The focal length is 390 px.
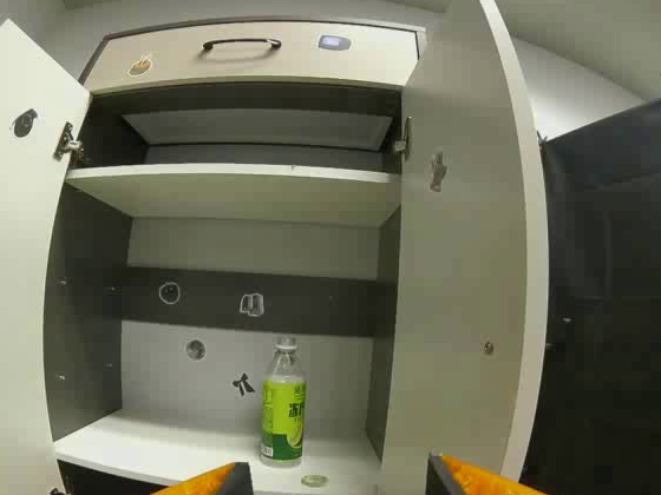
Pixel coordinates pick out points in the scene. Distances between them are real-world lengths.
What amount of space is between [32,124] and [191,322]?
0.51 m

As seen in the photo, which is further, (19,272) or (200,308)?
(200,308)

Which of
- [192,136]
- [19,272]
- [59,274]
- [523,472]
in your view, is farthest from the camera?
[523,472]

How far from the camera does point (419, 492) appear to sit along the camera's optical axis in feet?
0.84

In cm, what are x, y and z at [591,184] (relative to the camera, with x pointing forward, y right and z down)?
(95.8, 80.0, -25.2)

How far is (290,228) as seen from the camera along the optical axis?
0.74 metres

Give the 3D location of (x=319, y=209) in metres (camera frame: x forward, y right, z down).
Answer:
(0.622, -0.018, -0.072)

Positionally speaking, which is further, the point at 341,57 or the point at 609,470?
the point at 609,470

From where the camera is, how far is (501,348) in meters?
0.19

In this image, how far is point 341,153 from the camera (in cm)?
76.7

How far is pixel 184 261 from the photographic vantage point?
2.326 ft

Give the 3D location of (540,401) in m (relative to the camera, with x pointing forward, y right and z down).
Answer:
(0.943, 0.650, 0.514)

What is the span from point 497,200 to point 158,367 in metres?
0.70

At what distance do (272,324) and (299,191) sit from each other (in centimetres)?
31.6

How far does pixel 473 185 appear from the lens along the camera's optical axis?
0.837 feet

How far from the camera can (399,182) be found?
476mm

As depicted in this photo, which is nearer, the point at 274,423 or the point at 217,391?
the point at 274,423

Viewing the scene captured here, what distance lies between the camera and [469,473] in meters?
0.11

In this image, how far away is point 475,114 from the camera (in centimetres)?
25.7

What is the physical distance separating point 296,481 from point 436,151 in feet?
1.61

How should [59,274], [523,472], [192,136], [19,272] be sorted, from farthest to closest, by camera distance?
[523,472]
[192,136]
[59,274]
[19,272]

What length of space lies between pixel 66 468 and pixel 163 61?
70.4cm

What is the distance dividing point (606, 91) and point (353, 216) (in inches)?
105.15
